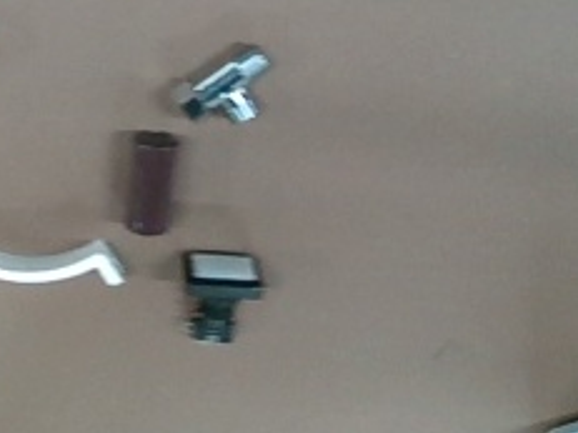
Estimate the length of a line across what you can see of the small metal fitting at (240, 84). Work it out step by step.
Real size ≈ 5.7 cm
Endpoints: (192, 118), (269, 66)
Apparent size = √((269 − 192)² + (118 − 66)²) = 93 px
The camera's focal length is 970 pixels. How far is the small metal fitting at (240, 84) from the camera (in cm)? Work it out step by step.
Depth = focal length × real size / apparent size = 970 × 5.7 / 93 = 59.5 cm
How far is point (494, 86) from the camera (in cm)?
62.8
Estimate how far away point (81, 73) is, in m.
0.599
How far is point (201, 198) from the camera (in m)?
0.635
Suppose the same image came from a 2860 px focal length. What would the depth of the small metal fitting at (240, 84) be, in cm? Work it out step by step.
Depth = focal length × real size / apparent size = 2860 × 5.7 / 93 = 175.3 cm
